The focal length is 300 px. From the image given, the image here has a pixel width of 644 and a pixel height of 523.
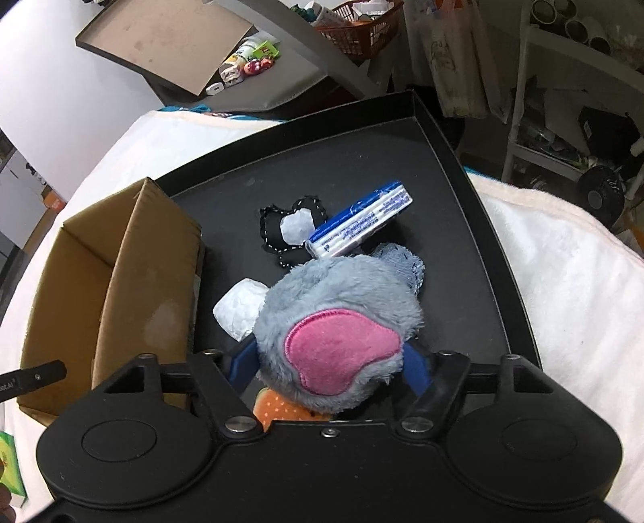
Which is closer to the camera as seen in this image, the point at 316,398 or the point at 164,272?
the point at 316,398

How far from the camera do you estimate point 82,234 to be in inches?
9.30

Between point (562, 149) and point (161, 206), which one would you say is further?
point (562, 149)

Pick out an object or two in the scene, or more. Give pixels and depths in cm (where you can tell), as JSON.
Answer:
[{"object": "black tray", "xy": [462, 181], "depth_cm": 20.6}, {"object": "green tissue pack", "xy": [10, 462]}, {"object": "blue tissue pack", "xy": [360, 225], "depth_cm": 18.4}, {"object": "orange burger toy", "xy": [281, 406]}, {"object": "white wad", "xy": [239, 307], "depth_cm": 20.1}]

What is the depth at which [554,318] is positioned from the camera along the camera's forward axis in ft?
0.51

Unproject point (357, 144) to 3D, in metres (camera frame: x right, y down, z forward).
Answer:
(0.028, -0.123, 0.288)

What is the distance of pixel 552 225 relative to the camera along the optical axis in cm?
18.2

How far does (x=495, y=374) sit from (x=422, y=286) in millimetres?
126

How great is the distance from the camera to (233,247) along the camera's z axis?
0.884 ft

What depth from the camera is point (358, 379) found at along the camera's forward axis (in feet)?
0.40

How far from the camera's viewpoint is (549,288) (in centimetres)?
16.6

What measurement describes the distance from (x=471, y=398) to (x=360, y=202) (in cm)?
13.6

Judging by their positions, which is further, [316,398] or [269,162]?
[269,162]

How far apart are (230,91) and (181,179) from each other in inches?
15.56

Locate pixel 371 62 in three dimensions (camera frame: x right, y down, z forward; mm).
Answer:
(86, -415, 509)

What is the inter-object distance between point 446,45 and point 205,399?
23.15 inches

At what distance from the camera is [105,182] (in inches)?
18.99

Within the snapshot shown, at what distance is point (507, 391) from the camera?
6.4 centimetres
